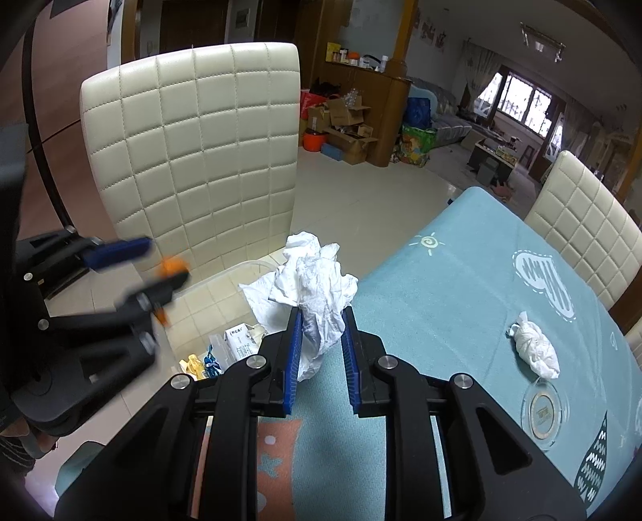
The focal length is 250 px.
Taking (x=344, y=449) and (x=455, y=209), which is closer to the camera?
(x=344, y=449)

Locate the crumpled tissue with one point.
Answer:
(311, 281)

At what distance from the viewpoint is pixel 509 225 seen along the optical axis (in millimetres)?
358

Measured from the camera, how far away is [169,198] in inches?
14.24

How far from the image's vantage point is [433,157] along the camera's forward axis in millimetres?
2613

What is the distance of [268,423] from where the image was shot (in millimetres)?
134

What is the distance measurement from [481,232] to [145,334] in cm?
40.9

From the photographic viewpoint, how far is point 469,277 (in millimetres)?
251

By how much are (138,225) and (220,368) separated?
0.29m

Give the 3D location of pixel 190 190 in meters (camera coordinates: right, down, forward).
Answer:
(-0.230, -0.118, 0.385)

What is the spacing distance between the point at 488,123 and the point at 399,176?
403.1cm

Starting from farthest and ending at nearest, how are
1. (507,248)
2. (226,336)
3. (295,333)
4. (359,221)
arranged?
(359,221)
(226,336)
(507,248)
(295,333)

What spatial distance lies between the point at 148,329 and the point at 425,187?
2268 millimetres

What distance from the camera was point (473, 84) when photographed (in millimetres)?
3566

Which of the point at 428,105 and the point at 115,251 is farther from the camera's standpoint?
the point at 428,105

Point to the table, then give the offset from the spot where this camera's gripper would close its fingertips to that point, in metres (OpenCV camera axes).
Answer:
[462, 273], offset (0.163, -0.018, 0.125)

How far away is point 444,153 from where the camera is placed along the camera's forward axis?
2.84m

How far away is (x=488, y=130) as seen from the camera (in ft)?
11.78

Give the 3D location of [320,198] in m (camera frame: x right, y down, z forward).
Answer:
(0.000, -0.401, 1.647)
